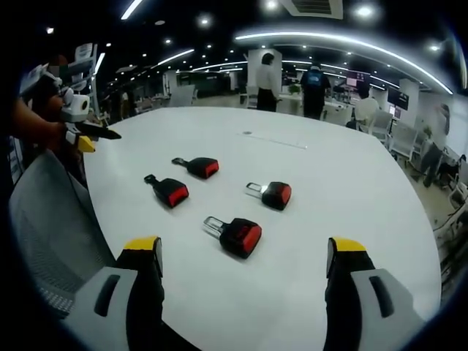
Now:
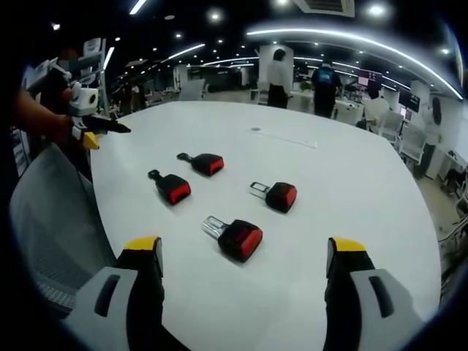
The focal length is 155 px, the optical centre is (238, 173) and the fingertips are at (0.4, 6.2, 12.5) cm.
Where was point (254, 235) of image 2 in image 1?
[254, 232]
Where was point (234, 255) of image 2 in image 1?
[236, 252]
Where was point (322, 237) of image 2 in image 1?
[318, 234]
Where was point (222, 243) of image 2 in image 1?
[224, 241]
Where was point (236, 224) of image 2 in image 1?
[236, 222]
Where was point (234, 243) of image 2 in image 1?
[236, 240]
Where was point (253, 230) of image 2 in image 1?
[253, 227]
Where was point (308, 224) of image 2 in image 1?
[305, 221]
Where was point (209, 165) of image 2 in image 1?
[204, 168]
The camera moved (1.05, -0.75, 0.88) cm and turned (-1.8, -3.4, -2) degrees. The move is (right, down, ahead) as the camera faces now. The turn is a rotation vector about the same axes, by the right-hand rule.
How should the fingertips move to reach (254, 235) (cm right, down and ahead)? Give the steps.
Match in image 1: (254, 232)
Lens distortion: small
Corrected for the turn = (254, 232) rotated by (1.8, 3.4, 2) degrees = (261, 228)
Parallax in x = 261 − 254 = 7 px, too small to triangulate
Depth by eye ≈ 19.8 cm
Right of the camera ≈ 2.2 cm
Down from the camera ≈ 8.5 cm
From the fingertips = (right, down, depth) − fingertips = (2.2, 8.5, 19.8) − (0.4, 6.2, 12.5) = (1.8, 2.3, 7.3) cm
If I closed now, would that point be between the fingertips? no
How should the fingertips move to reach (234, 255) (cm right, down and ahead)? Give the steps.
Match in image 1: (236, 252)
Lens distortion: small
Corrected for the turn = (236, 252) rotated by (1.8, 3.4, 2) degrees = (243, 246)
Parallax in x = 243 − 234 = 9 px, too small to triangulate
Depth by eye ≈ 18.9 cm
Right of the camera ≈ -0.6 cm
Down from the camera ≈ 11.1 cm
From the fingertips = (right, down, depth) − fingertips = (-0.6, 11.1, 18.9) − (0.4, 6.2, 12.5) = (-1.0, 4.9, 6.4) cm
If I closed now, would that point be between the fingertips? no
